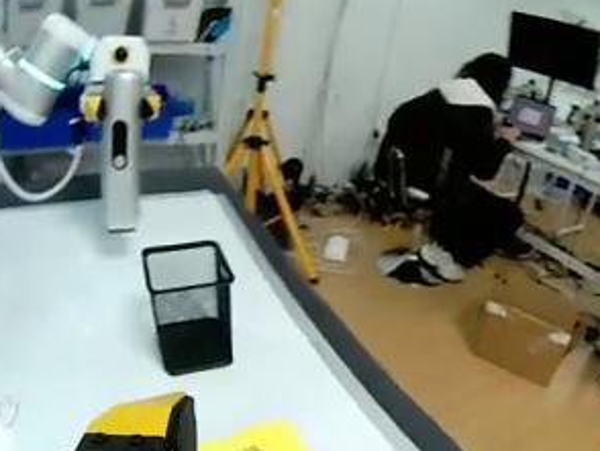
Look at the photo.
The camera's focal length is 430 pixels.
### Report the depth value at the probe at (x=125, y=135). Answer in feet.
1.5 feet

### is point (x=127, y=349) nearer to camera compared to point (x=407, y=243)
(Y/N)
Y

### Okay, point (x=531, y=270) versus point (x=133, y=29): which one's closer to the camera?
point (x=133, y=29)

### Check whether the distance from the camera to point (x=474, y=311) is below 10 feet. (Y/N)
Y

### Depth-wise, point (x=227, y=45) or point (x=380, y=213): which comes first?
point (x=227, y=45)

